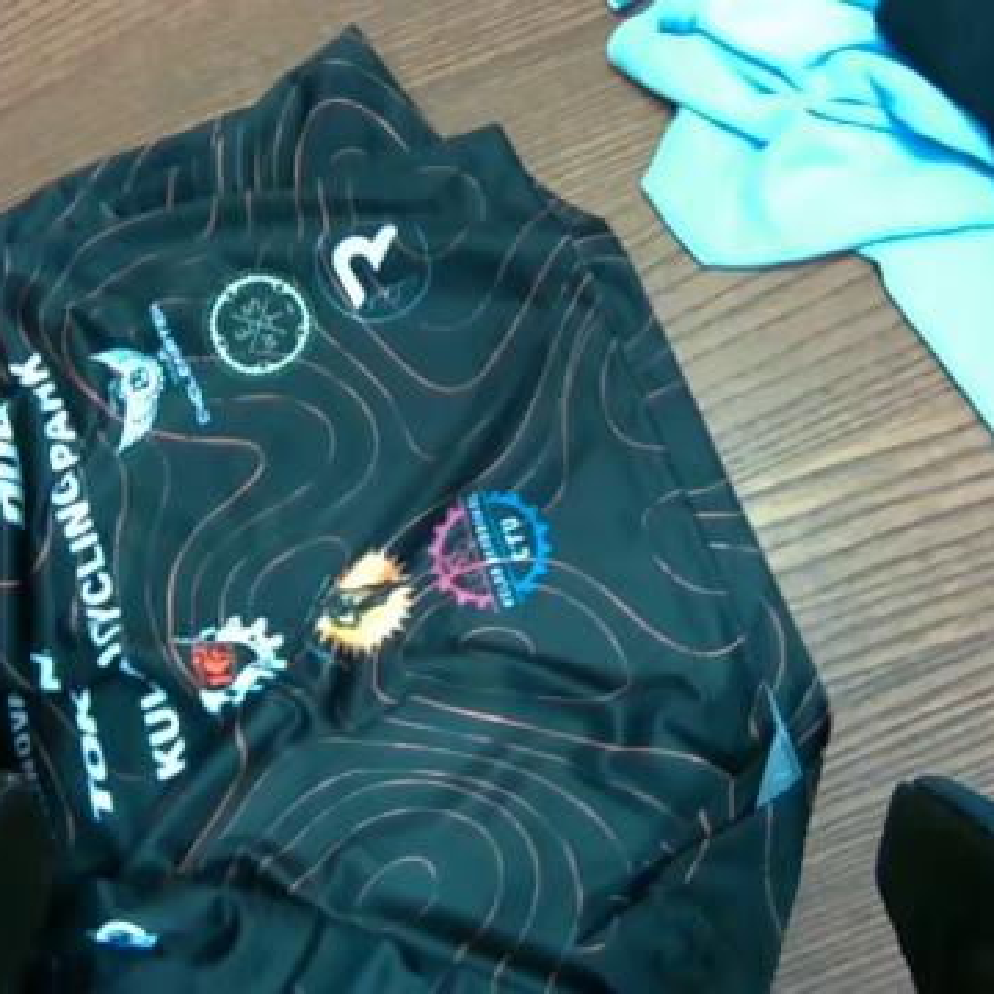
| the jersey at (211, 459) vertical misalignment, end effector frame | 6.0 cm down. |
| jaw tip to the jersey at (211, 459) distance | 27.2 cm. |
